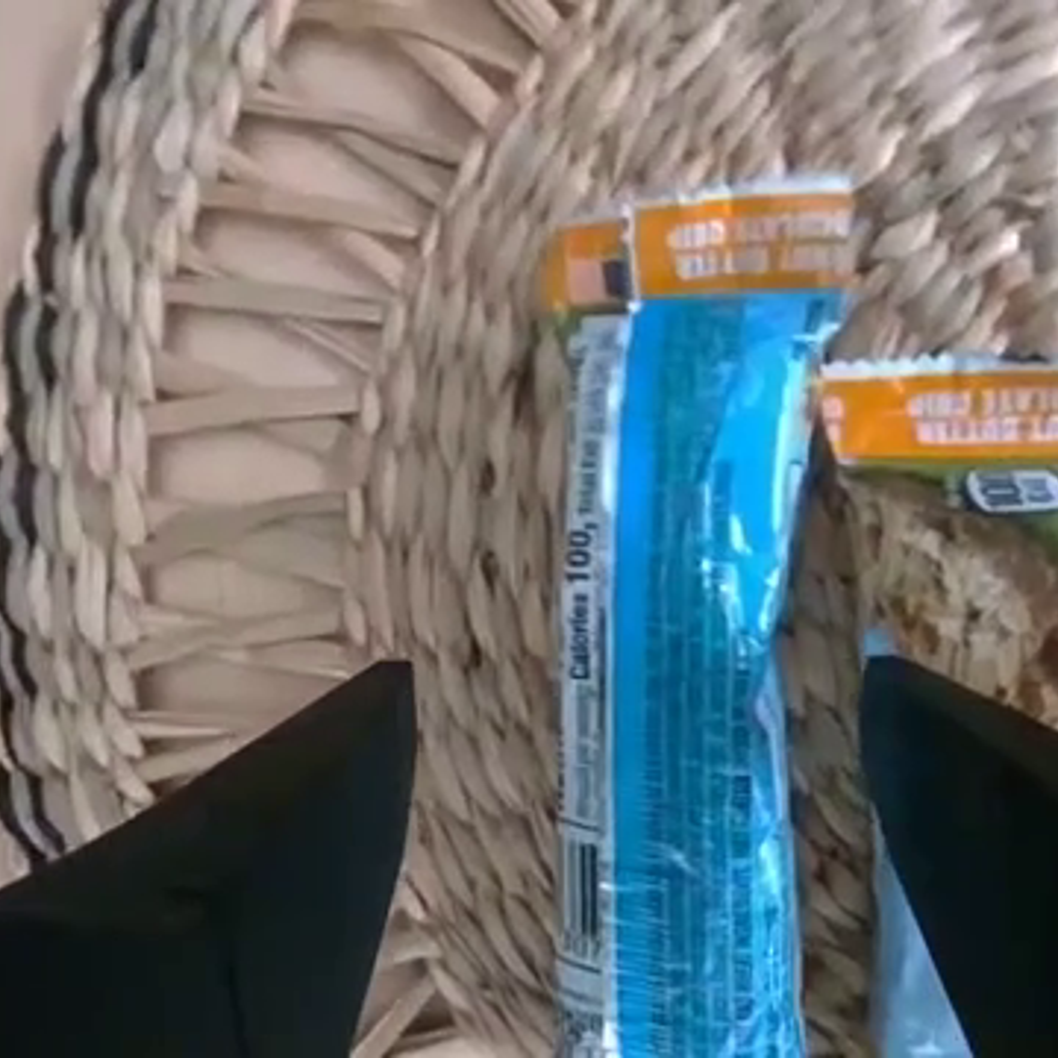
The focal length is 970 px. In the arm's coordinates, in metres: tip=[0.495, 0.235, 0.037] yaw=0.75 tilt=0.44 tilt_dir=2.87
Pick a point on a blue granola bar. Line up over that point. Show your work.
Blue granola bar: pixel (689, 592)
Going straight down, the gripper lands at: (652, 679)
Offset right in the image ≈ 0.005 m
Offset up in the image ≈ 0.011 m
Image right, in the arm's axes = (cos(yaw), sin(yaw)) = (cos(0.75), sin(0.75)) = (0.732, 0.682)
Image up, in the arm's axes = (-sin(yaw), cos(yaw)) = (-0.682, 0.732)
Move = offset right * image right + offset up * image up = 0.005 * (0.732, 0.682) + 0.011 * (-0.682, 0.732) = (-0.004, 0.011) m
New position = tip + move = (0.495, 0.235) + (-0.004, 0.011) = (0.491, 0.246) m
Distance to move = sqrt((-0.004)^2 + 0.011^2) = 0.012 m
Lined up before the move (within 0.02 m)? 0.012 < 0.02, so yes
